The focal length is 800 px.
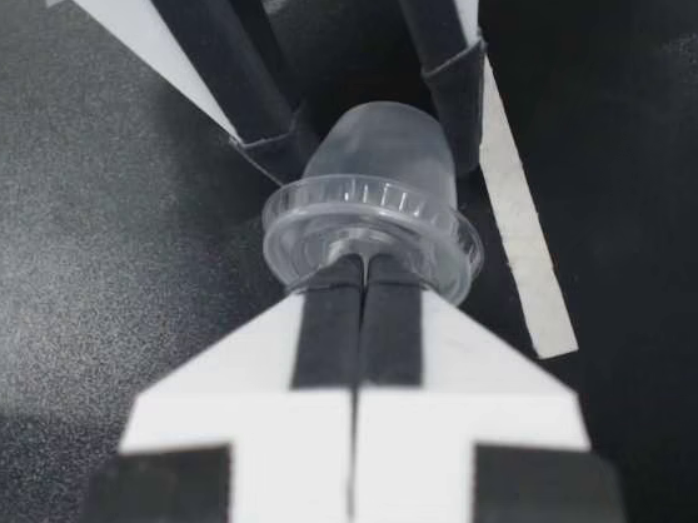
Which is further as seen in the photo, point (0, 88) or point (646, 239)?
point (0, 88)

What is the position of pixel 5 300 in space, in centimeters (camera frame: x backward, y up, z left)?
(-23.1, -1.1, 10.0)

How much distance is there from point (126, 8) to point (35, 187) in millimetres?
127

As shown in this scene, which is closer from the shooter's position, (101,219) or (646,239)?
(646,239)

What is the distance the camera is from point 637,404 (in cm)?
16.3

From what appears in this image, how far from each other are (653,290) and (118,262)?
5.45 inches

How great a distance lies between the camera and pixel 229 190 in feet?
0.70

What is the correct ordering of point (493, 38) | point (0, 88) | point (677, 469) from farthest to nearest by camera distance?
point (0, 88) → point (493, 38) → point (677, 469)

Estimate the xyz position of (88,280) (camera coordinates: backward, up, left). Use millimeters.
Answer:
(-223, -5, 73)

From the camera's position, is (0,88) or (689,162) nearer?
(689,162)

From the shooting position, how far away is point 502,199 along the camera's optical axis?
0.607ft

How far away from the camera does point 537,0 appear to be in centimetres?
19.4

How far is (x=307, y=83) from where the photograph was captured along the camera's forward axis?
21.2 cm

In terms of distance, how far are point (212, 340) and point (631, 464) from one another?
10.4 centimetres

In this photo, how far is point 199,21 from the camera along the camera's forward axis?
129mm

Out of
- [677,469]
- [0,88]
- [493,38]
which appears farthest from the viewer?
[0,88]

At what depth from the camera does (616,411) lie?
165 mm

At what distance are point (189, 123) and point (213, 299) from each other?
2.04 inches

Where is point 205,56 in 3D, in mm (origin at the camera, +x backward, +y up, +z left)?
(-136, 35, 24)

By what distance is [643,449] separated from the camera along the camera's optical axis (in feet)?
0.53

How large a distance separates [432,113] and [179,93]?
0.08m

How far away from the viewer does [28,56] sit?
25.2cm

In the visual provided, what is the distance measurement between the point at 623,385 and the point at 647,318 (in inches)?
0.60
